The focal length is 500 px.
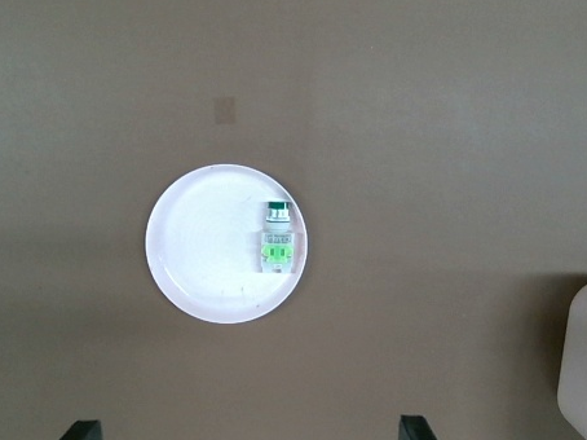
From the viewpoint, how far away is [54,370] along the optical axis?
0.59m

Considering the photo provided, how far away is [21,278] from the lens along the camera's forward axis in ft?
1.90

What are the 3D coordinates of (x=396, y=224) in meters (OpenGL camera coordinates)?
(0.122, -0.006, -0.600)

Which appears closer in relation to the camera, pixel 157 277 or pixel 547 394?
pixel 157 277

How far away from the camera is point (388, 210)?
0.60 meters

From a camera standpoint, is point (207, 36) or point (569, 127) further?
point (569, 127)

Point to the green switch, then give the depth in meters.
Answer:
(279, 238), 0.564 meters

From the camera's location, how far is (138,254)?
1.917 ft

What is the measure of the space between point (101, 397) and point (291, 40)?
1.574 feet

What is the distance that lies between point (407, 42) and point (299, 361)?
39.7cm

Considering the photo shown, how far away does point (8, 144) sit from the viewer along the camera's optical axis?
56.3 cm

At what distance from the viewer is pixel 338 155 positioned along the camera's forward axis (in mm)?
588

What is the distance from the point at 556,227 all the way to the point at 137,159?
19.96 inches

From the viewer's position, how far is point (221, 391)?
60.7 centimetres

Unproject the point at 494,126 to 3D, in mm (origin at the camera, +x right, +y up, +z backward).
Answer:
(236, 110, -596)

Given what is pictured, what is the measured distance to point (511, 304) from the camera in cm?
62.0

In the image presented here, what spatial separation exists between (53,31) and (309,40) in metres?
0.28
